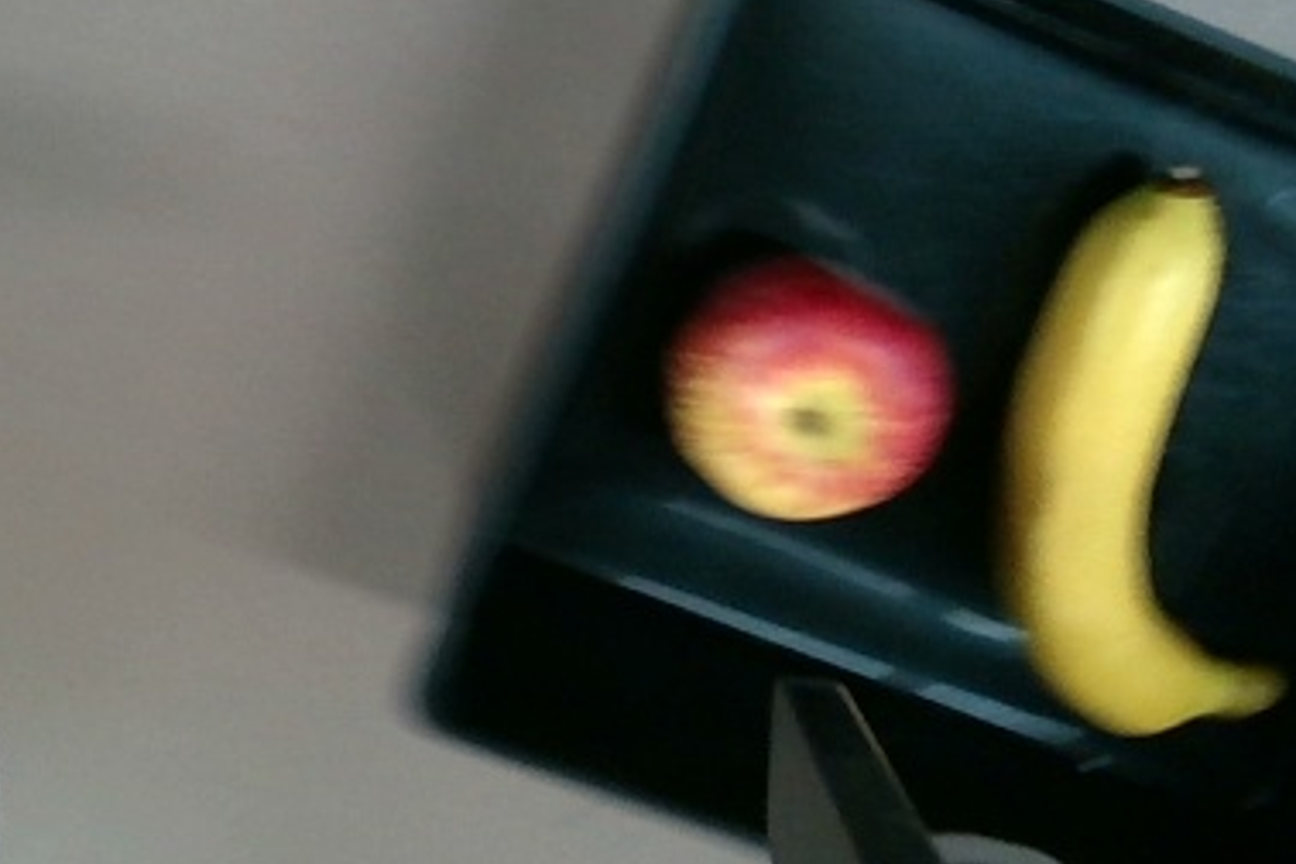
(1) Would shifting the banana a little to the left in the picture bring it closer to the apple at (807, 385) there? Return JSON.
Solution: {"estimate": "yes"}
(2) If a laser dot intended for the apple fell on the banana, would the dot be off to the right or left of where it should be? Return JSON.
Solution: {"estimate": "right"}
